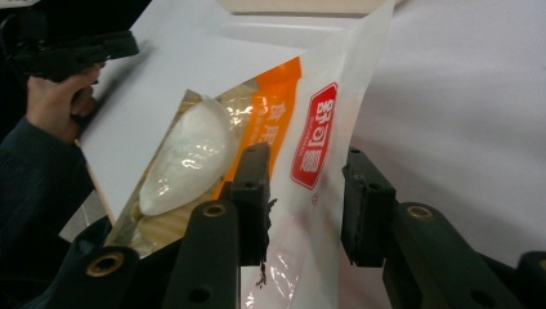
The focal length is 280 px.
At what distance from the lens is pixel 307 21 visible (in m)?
0.234

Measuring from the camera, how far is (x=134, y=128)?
32.0cm

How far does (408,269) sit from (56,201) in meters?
0.469

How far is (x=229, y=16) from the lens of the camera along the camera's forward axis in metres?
0.317

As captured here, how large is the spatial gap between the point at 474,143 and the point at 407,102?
3.9 cm

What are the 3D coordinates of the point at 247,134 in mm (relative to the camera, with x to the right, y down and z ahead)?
(-18, -14, 202)

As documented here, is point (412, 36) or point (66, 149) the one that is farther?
point (66, 149)

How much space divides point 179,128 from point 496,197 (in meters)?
0.200

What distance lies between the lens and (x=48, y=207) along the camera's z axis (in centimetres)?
37.8

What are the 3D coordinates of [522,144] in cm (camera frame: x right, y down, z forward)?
(10.6, -0.4, 11.8)

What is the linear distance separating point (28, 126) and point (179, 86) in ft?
0.722

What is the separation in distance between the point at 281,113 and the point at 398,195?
8.6cm

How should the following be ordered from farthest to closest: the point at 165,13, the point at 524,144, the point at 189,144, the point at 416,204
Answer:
the point at 165,13
the point at 189,144
the point at 524,144
the point at 416,204

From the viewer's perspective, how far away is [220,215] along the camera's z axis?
2.77 inches

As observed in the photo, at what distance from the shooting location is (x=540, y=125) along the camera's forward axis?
0.117 metres

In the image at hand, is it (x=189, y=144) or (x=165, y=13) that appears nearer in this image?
(x=189, y=144)

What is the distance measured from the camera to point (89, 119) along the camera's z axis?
1.389ft

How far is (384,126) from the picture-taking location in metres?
0.155

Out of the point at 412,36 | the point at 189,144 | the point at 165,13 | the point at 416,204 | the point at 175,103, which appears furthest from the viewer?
the point at 165,13

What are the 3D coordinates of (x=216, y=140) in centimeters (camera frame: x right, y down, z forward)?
(-4.1, -1.0, 20.7)

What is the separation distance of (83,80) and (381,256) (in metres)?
0.416

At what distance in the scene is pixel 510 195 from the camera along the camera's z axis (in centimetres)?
11.4
